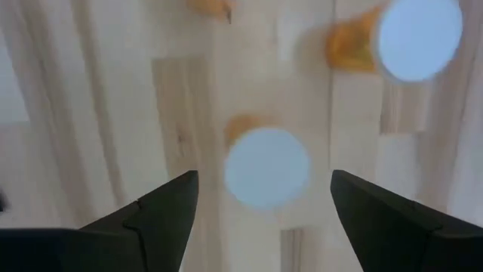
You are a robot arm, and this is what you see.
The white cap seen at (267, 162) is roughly 4cm across.
